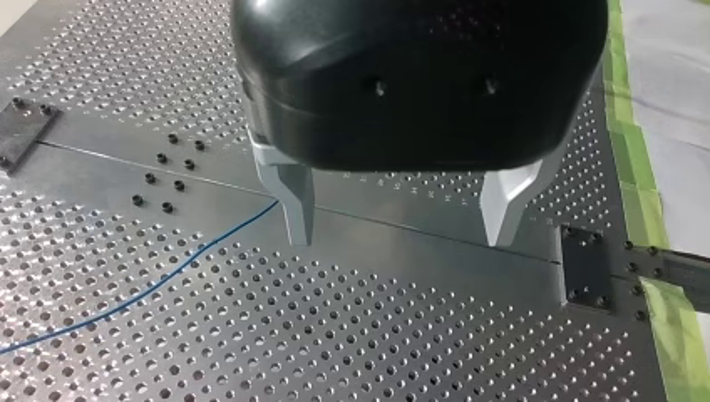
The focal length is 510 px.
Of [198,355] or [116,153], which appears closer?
[198,355]

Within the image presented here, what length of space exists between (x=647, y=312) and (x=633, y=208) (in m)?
0.144

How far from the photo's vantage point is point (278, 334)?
457 mm

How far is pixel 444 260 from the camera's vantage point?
20.90 inches

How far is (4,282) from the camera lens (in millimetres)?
446

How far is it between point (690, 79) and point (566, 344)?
22.83 inches

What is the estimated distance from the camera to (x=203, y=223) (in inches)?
20.12

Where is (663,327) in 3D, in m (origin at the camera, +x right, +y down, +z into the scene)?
(0.310, 0.113, 0.522)

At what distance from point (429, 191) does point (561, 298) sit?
0.181 m

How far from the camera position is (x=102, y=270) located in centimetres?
46.6

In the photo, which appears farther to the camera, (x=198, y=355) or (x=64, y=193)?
(x=64, y=193)

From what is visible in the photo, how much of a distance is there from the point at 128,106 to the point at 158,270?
0.224 metres

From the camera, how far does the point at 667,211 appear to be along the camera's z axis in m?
0.626

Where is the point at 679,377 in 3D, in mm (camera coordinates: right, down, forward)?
(307, 155, 492)

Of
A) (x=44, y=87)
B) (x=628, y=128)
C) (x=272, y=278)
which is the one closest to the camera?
(x=272, y=278)

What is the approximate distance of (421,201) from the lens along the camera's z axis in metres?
0.573

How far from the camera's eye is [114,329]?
44.1 centimetres

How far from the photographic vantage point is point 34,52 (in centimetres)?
61.4

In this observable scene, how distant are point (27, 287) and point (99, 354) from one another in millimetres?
94

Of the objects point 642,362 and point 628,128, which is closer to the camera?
point 642,362

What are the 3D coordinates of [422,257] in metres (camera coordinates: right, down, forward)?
(0.065, 0.042, 0.529)

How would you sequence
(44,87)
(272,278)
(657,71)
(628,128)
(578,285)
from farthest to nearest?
(657,71) > (628,128) > (44,87) > (578,285) > (272,278)

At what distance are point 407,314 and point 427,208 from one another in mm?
135
